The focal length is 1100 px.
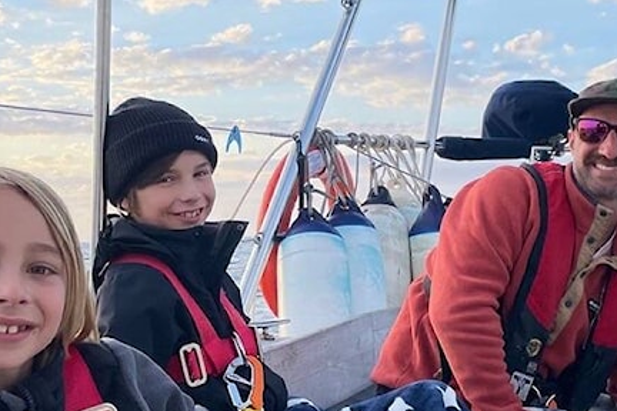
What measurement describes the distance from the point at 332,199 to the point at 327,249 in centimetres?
39

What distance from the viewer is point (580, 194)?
2.37m

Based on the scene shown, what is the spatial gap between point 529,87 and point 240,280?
5.28 feet

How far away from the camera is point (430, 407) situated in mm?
1890

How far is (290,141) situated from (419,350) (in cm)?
160

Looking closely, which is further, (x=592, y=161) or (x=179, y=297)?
(x=592, y=161)

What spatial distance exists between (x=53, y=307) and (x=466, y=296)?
46.0 inches

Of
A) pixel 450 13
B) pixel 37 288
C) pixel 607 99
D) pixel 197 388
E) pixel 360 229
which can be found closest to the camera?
pixel 37 288

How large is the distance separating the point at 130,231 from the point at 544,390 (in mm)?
1069

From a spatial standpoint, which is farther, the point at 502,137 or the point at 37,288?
the point at 502,137

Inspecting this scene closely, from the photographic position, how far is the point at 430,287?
2504mm

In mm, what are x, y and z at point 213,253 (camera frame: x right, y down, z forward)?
(-167, 84, 1934)

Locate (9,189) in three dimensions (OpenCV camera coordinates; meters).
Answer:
(-0.37, -0.02, 1.35)

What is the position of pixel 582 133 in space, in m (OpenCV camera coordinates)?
(0.58, -0.15, 2.36)

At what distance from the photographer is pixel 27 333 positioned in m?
1.29

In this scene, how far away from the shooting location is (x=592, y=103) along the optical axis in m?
2.38

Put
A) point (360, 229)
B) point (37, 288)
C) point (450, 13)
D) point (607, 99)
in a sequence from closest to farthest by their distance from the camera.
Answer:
point (37, 288) < point (607, 99) < point (360, 229) < point (450, 13)

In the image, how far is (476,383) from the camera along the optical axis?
2230 millimetres

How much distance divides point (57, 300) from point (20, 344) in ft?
0.24

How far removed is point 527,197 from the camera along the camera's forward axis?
2361 mm

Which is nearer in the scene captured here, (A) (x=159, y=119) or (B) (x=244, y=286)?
(A) (x=159, y=119)

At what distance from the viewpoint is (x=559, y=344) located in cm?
242

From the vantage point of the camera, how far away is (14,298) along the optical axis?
1276 mm
